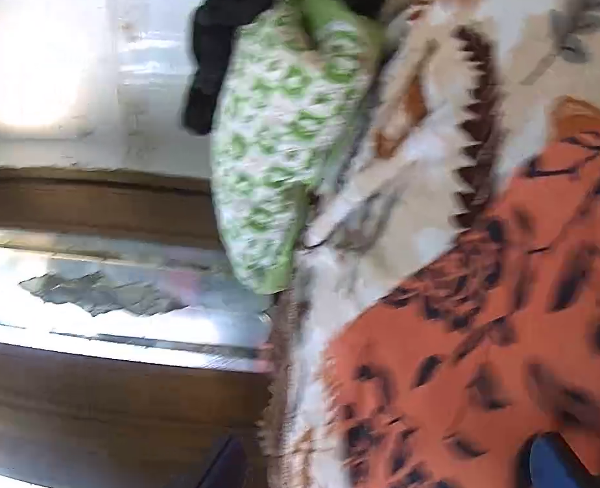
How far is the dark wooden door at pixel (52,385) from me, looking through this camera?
94.4 centimeters
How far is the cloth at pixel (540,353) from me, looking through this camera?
11.1 centimeters
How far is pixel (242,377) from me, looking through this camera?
109.3 centimeters
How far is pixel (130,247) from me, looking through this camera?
116.7 centimeters
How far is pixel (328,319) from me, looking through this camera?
51.2 centimeters
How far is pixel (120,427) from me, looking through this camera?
95.1 centimeters
